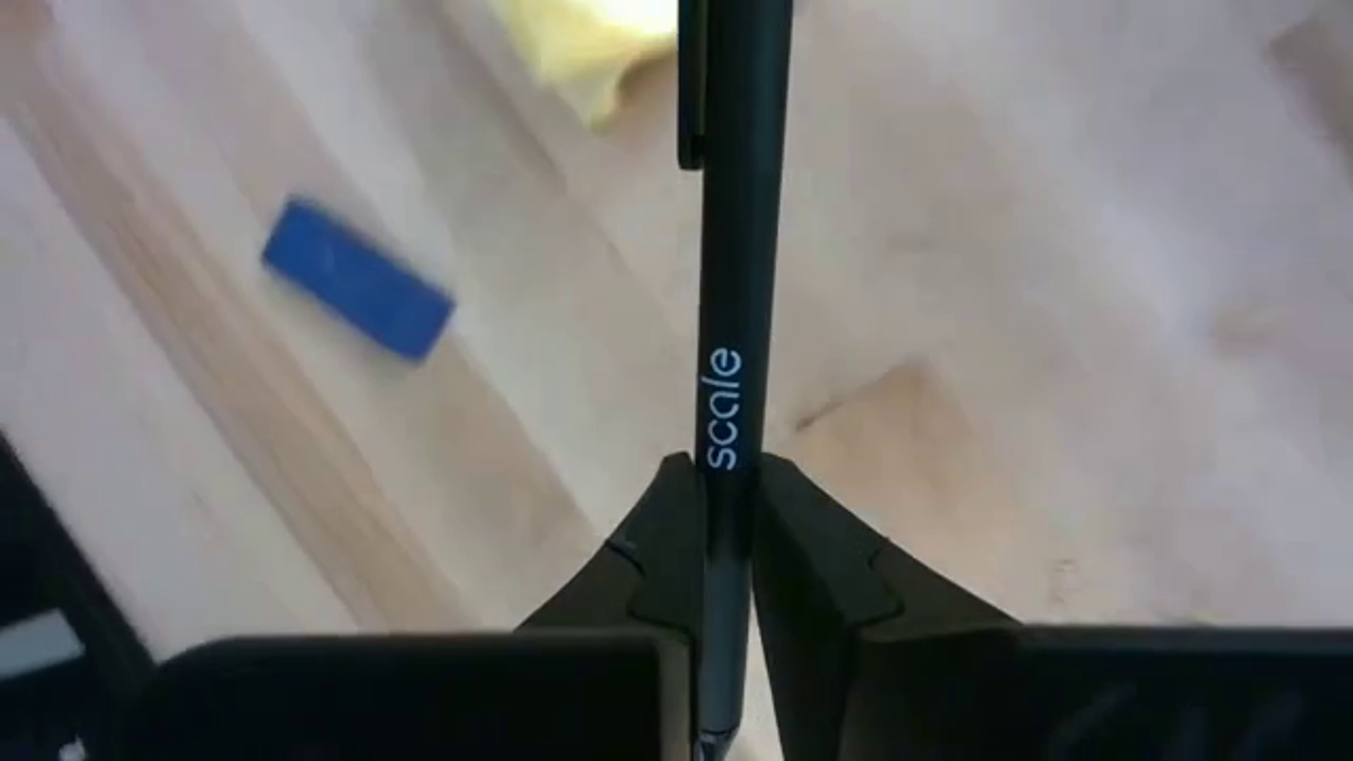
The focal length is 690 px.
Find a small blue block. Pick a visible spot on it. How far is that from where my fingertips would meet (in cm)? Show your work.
Where the fingertips would meet: at (740, 492), depth ≈ 10.9 cm
Small blue block: at (396, 307), depth ≈ 17.6 cm
Ahead = object depth − fingertip depth = 17.6 − 10.9 = 6.7 cm
Right of the fingertips ≈ -8.2 cm
Down from the fingertips ≈ -3.6 cm
Total distance = √(ahead² + right² + down²) = √(6.7² + (-8.2)² + (-3.6)²) = 11.2 cm
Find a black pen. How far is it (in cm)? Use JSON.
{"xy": [715, 87], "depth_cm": 7.9}
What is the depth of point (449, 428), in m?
0.179
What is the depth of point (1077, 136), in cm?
14.5
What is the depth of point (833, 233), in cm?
15.6
